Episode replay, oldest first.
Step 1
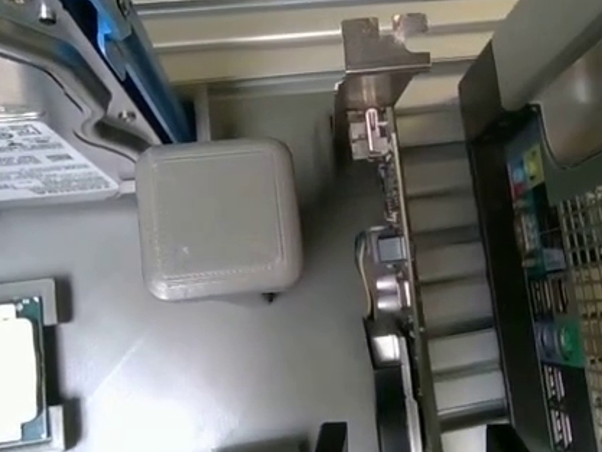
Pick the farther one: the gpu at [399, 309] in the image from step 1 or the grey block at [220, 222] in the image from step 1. gpu
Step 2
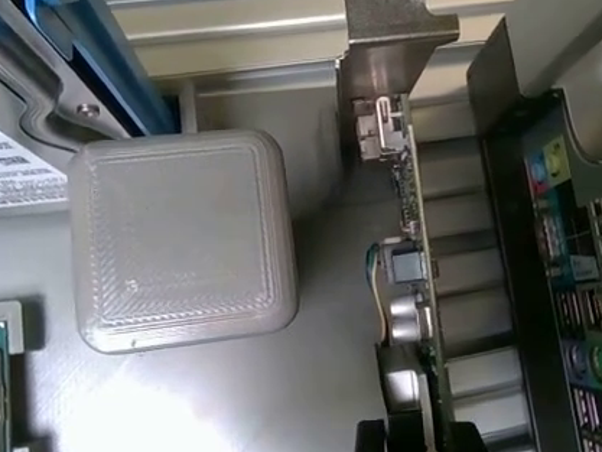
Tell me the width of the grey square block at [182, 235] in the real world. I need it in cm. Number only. 2.9
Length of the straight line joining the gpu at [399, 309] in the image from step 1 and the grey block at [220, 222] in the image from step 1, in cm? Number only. 7.7
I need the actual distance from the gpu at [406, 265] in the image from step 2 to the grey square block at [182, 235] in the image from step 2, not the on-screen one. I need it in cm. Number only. 6.6
